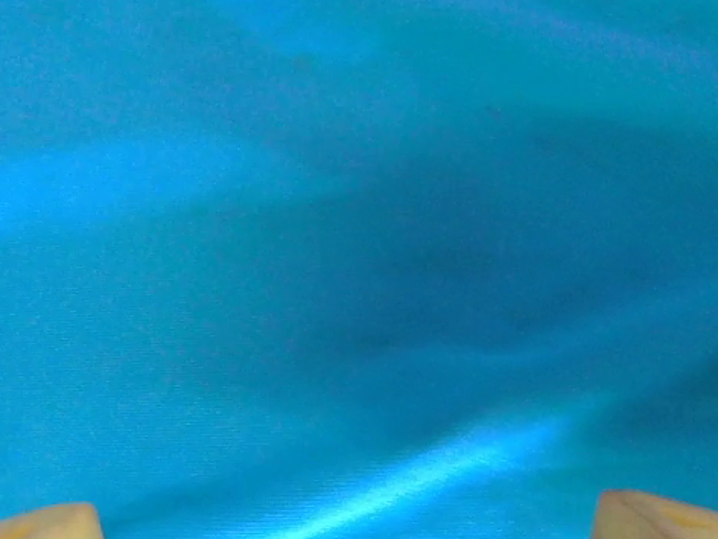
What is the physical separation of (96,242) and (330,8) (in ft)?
0.352

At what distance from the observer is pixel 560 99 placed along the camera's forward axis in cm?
18.6

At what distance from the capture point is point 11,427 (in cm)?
17.9

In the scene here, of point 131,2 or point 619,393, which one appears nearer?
point 619,393

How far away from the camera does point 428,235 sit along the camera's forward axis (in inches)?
7.16

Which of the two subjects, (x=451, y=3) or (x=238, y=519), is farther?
(x=451, y=3)

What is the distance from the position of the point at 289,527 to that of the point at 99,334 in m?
0.084

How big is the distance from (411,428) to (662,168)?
0.108m

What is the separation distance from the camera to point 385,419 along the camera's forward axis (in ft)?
0.571

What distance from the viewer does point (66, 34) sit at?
0.198 meters

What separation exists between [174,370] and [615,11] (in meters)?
0.176

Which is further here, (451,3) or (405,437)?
(451,3)

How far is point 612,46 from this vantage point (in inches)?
7.39

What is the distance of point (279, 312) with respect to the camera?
181mm

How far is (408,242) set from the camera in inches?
7.17

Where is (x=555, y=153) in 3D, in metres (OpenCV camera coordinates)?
(0.060, -0.035, 0.183)

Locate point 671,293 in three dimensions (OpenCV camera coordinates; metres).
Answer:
(0.091, 0.007, 0.175)

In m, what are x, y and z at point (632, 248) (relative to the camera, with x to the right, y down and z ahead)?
(0.080, -0.006, 0.177)

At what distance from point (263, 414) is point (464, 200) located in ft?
0.292

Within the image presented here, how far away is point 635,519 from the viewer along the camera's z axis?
0.081m

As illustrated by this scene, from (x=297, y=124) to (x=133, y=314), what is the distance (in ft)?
0.261
